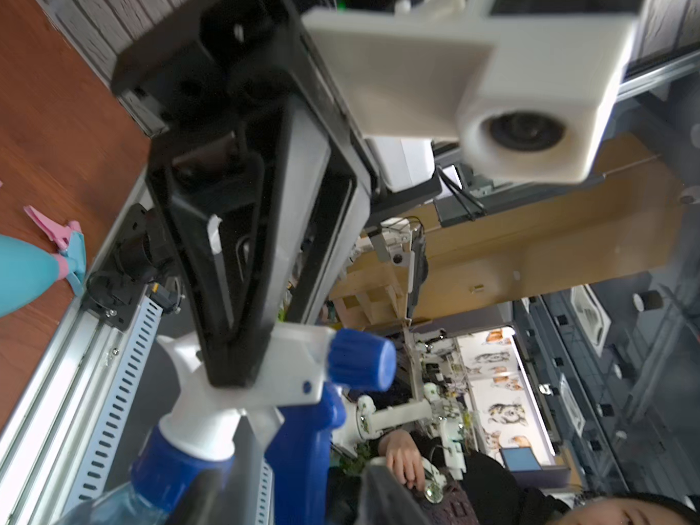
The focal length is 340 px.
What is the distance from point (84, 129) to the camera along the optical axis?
471 millimetres

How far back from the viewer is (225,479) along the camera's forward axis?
123 mm

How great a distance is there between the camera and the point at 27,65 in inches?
16.27

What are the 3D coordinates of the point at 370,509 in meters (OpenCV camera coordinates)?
(0.005, 0.059, 0.086)

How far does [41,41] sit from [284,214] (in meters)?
0.61

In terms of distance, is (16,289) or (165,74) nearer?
(165,74)

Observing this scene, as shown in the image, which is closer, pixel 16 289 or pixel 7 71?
pixel 16 289

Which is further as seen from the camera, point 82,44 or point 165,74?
point 82,44

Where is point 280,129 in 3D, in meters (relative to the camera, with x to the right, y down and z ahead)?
(-0.021, -0.037, 0.103)

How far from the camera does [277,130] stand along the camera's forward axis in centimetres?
10.7

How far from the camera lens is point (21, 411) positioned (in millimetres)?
305

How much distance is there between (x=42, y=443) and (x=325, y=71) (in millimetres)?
451

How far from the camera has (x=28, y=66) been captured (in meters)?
0.41

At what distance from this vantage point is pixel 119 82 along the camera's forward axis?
108 millimetres

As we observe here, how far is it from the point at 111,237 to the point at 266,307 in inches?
19.55

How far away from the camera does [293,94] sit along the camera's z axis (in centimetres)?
10.1

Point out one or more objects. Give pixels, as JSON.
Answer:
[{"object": "blue trigger", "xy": [300, 487]}]

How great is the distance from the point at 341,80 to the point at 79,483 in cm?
48.0
